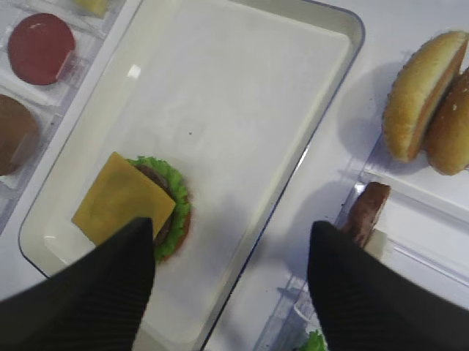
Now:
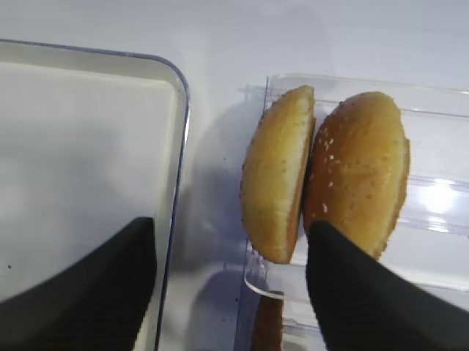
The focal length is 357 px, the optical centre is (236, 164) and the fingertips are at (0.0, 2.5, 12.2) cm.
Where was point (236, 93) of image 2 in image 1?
[397, 53]
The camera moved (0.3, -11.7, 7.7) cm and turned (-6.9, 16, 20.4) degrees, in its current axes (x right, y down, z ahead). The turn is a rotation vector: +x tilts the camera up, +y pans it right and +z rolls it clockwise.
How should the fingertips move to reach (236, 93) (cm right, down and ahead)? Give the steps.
Same point in image 1: (397, 53)
Lens distortion: small
Without the rotation = (397, 53) rotated by (6.9, -16, -20.4) degrees = (241, -18)
Disparity in y = -18 − 93 = -111 px
Pixels from centre = -18 − 164 = -182 px
Depth = (focal length × move down − pixels from centre × move ahead) / disparity = (357 × (-11.7) − (-182) × 7.7) / (-111) = (-4176.9 − (-1401.4)) / (-111) = -2775.5 / (-111) = 25.0 cm
Right of the camera = (x − centre x) × depth / focal length = (236 − 236) × 25.0 / 357 = 0.0 cm
Down from the camera = (y − centre y) × depth / focal length = (93 − 164) × 25.0 / 357 = -5.0 cm
Offset = (right, down, depth) − fingertips = (0.0, -5.0, 25.0) − (0.0, 2.5, 12.2) = (0.0, -7.5, 12.8) cm
Would closing now pinch that exact spot? no
